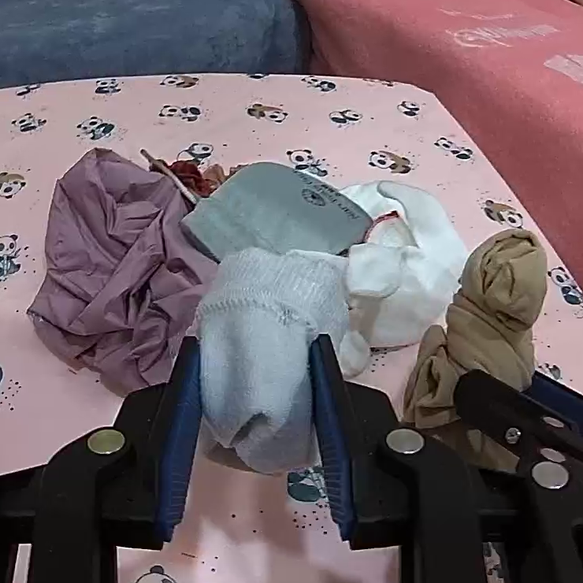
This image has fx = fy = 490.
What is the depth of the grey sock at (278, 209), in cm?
26.6
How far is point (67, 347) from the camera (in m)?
0.223
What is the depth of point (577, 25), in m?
0.681
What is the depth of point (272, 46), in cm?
73.5
